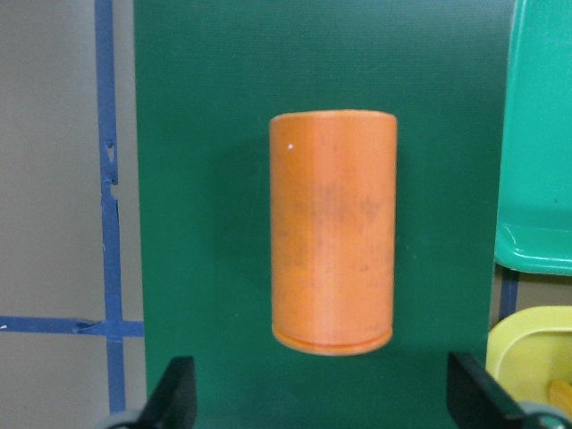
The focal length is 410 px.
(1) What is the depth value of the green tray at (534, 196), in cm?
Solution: From where the picture was taken, the green tray at (534, 196) is about 23.8 cm away.
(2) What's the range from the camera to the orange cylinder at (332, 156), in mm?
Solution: Relative to the camera, the orange cylinder at (332, 156) sits at a depth of 131 mm.
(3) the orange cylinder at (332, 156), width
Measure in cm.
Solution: The physical width of the orange cylinder at (332, 156) comes out to 4.3 cm.
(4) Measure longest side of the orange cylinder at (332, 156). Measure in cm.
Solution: The real-world length of the orange cylinder at (332, 156) comes to approximately 8.0 cm.
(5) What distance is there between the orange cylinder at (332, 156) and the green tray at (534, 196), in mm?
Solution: The actual distance between the orange cylinder at (332, 156) and the green tray at (534, 196) is close to 167 mm.
